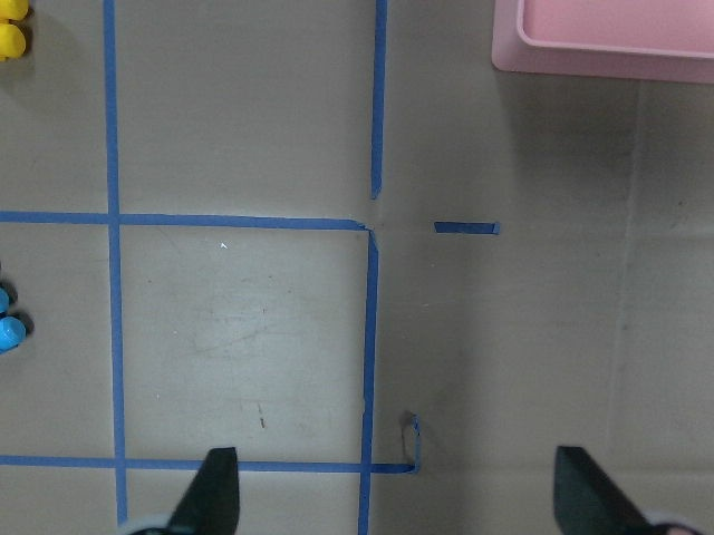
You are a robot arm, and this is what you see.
Seen from the camera, the surface at x=77, y=187 lies at a depth of 18.7 inches.
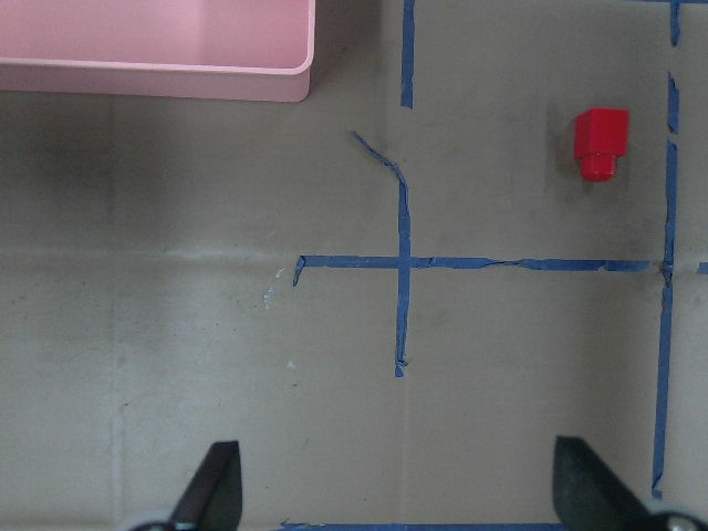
Seen from the camera, the surface at x=90, y=194 lies at a depth of 17.4 inches.
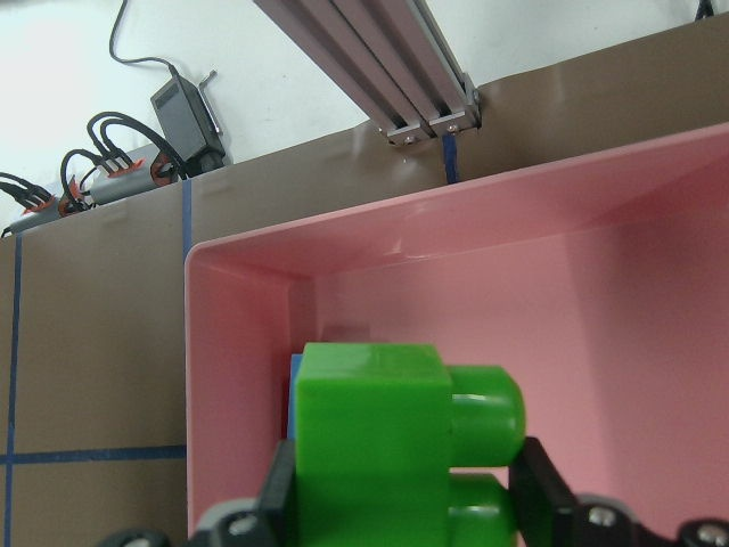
Seen from the camera, the surface at x=519, y=244 lies at a depth of 13.6 inches.
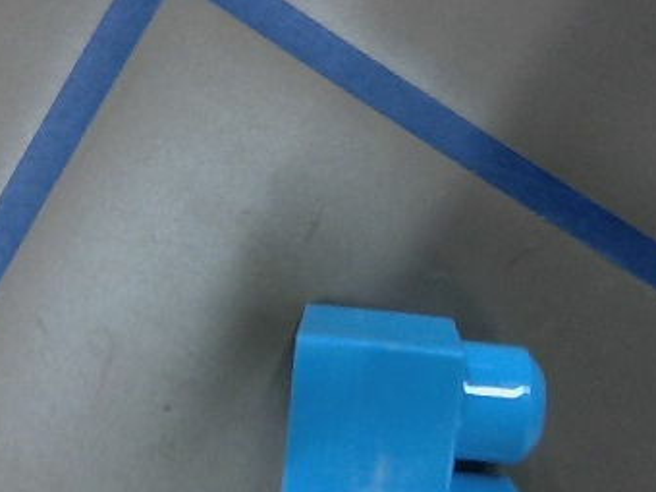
Seen from the camera, the surface at x=562, y=191 lies at a depth of 8.4 inches.
